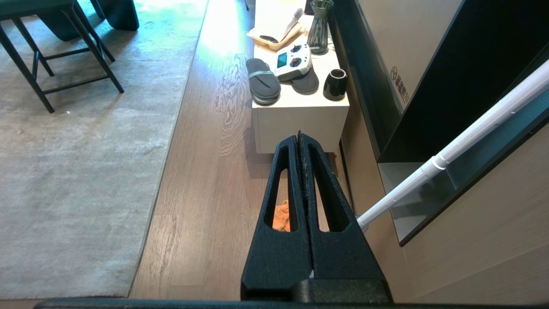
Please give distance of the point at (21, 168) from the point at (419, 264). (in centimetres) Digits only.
180.7
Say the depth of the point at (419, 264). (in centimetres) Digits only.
72.7
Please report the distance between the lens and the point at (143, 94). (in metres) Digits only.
1.718
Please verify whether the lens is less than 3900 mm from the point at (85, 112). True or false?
True
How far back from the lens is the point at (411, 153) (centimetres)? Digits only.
90.6
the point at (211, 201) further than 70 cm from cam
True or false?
True
